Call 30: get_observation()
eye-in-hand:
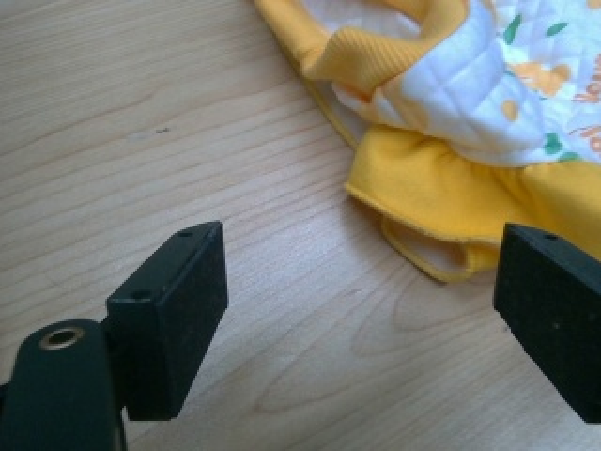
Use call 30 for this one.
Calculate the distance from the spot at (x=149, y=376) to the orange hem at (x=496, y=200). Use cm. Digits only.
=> 11
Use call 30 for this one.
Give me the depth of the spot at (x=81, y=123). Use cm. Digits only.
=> 16
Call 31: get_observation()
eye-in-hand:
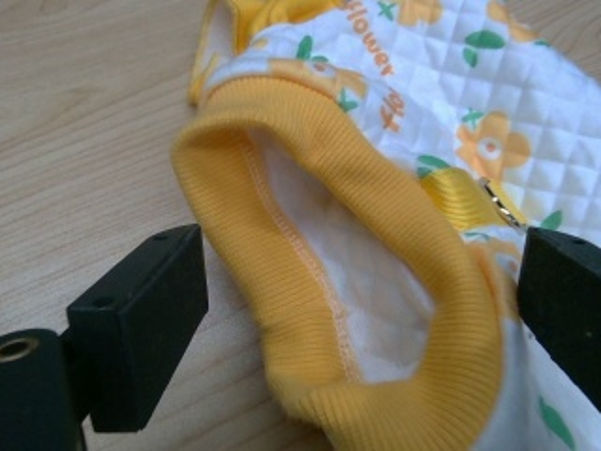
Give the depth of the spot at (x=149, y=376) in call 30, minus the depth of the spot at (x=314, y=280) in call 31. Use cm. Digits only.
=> -5
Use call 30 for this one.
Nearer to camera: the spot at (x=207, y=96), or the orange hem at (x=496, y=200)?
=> orange hem at (x=496, y=200)
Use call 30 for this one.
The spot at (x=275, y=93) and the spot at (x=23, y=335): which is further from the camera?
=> spot at (x=275, y=93)
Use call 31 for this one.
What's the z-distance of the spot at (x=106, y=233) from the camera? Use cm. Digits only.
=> 14
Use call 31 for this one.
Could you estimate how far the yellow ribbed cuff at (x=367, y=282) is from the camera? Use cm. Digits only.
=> 11
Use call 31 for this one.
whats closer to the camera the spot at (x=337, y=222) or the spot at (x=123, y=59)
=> spot at (x=337, y=222)
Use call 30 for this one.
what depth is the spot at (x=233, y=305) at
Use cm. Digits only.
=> 13
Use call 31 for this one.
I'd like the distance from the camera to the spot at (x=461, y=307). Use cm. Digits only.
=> 9
